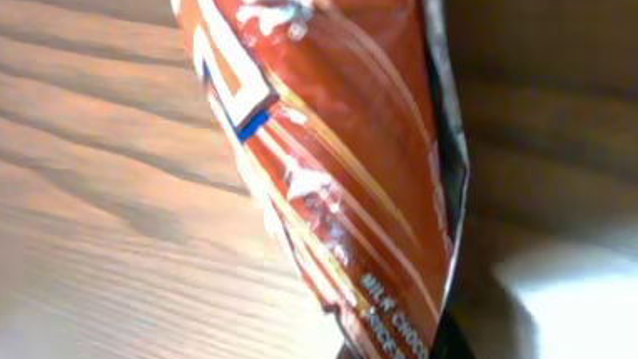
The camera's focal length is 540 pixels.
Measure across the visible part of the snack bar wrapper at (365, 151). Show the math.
Physical span ≈ 3.3 cm
Edge pixels: (239, 169), (464, 138)
Span in pixels = √((464 - 239)² + (169 - 138)²) = 227 px
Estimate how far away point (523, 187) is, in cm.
8.9
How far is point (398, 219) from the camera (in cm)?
7.3
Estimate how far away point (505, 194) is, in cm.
9.1
